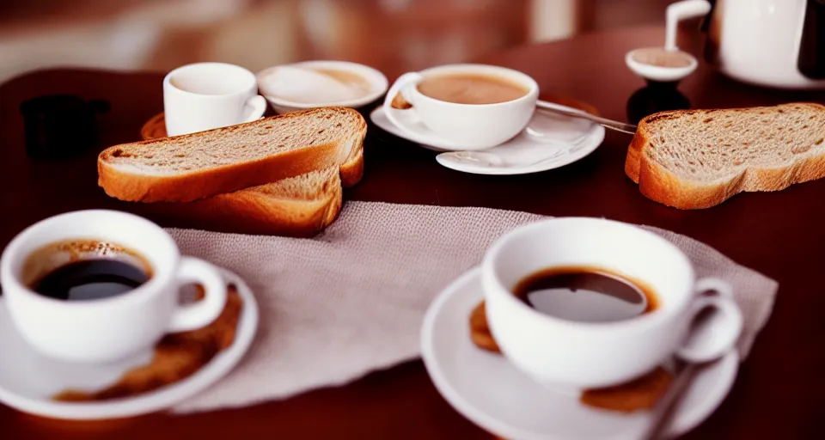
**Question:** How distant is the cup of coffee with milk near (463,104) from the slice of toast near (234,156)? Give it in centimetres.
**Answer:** Roughly 14.1 centimetres.

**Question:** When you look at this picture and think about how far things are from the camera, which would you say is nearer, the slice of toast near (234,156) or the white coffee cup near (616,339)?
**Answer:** It's the white coffee cup.

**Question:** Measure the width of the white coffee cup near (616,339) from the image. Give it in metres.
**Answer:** About 0.073 metres, judging by the image.

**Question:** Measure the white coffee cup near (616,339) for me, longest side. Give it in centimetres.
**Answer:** Looks like 11.2 centimetres.

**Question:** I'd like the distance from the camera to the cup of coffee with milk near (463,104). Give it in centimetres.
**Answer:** About 71.3 centimetres.

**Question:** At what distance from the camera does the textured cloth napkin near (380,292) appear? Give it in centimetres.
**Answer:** It's about 59.4 centimetres away.

